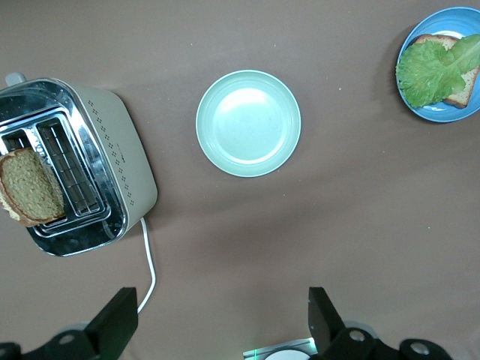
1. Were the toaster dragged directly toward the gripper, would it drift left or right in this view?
right
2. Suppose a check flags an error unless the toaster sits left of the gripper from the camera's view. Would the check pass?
yes
